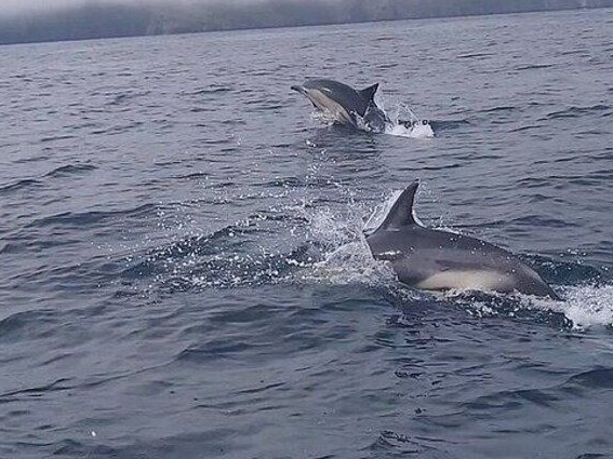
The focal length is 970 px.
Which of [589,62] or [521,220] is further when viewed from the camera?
[589,62]

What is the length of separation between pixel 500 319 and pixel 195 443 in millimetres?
4609

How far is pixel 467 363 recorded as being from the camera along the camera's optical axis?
1047 centimetres

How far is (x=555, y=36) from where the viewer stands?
76.3m

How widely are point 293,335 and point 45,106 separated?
32.2m

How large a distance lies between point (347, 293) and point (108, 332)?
10.5 ft

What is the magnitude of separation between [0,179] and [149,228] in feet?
26.6

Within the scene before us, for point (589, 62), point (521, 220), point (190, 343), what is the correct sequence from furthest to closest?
point (589, 62) → point (521, 220) → point (190, 343)

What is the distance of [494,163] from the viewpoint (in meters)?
22.5

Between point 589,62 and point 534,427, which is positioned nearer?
point 534,427

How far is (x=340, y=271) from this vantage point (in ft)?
45.4

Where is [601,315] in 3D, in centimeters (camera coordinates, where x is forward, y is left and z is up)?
(1171, -361, -106)

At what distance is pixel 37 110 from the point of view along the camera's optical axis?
129ft

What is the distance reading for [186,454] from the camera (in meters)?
8.67

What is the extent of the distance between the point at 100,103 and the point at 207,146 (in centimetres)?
1613

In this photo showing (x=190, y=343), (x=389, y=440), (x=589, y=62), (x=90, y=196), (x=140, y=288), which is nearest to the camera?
(x=389, y=440)

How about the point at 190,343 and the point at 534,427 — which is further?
the point at 190,343

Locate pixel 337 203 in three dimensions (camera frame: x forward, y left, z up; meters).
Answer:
(18.51, -0.60, 0.49)

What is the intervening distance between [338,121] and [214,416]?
21.4 m

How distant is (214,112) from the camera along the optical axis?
1389 inches

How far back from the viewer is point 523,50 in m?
60.2

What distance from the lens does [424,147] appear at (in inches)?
1002

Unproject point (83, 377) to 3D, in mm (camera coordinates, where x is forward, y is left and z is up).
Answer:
(10634, 2415, -1609)
